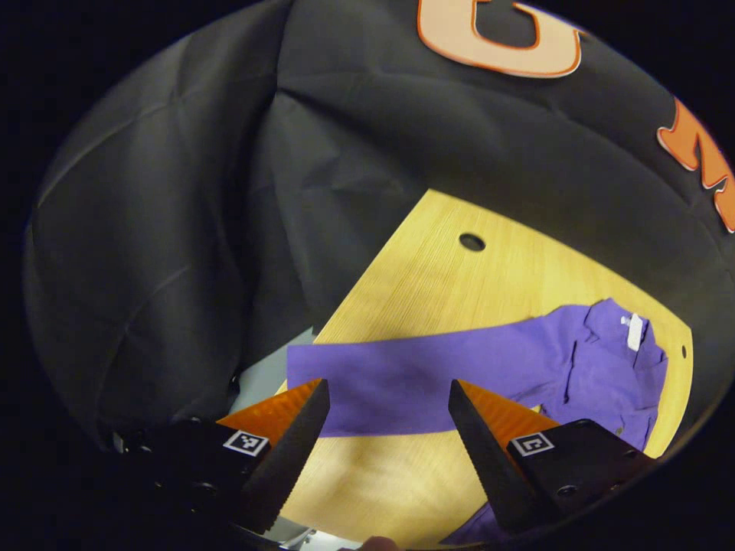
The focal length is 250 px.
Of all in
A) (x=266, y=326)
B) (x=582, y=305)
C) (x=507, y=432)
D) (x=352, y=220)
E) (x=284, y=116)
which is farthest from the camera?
(x=266, y=326)

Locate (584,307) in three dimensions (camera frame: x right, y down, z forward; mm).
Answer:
(438, 70, 348)

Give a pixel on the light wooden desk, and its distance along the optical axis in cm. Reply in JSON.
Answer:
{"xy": [432, 284], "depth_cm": 39.1}

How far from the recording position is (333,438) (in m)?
0.222

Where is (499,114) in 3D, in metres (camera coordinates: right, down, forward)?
(0.239, -0.351, 0.315)

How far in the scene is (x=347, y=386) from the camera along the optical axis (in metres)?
0.263

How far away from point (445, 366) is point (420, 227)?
31.7 centimetres

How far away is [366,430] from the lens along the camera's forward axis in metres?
0.226

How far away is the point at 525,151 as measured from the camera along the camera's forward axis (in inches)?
13.85

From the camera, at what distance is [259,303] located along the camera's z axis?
869mm

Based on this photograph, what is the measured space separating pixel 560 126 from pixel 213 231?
0.797m

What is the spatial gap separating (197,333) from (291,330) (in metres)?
0.532

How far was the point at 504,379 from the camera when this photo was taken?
269 mm

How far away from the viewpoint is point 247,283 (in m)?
0.775

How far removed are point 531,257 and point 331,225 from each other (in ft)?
1.848

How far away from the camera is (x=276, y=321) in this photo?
96.4 centimetres

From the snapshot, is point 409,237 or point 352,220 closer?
point 409,237

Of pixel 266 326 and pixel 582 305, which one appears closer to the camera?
pixel 582 305
